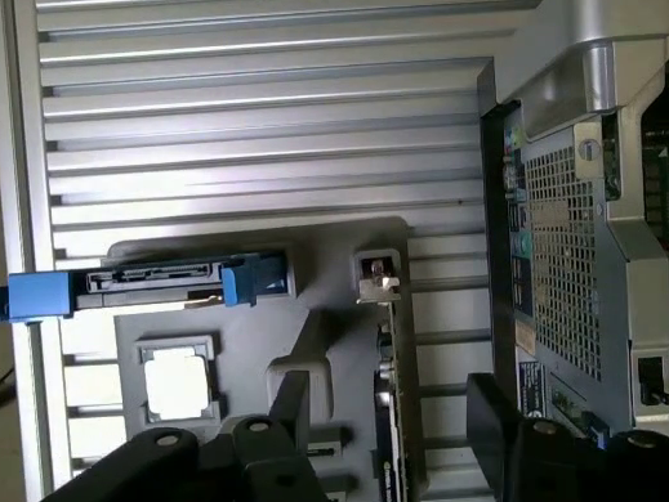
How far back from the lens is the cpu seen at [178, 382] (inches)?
approximately 14.4 inches
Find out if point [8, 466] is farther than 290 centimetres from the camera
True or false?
false
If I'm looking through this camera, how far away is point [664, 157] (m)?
approximately 0.341 metres
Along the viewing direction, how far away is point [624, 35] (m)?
approximately 0.194 metres
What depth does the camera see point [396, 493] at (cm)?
approximately 30.2 centimetres
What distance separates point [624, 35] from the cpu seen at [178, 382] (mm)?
approximately 335 millimetres
